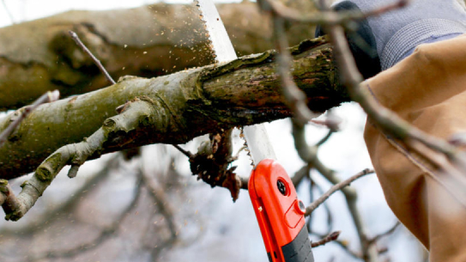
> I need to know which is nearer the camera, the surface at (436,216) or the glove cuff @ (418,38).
the surface at (436,216)
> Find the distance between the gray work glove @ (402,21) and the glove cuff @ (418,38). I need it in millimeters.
24 millimeters
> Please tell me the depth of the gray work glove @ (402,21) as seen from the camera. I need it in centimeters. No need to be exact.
53 centimeters
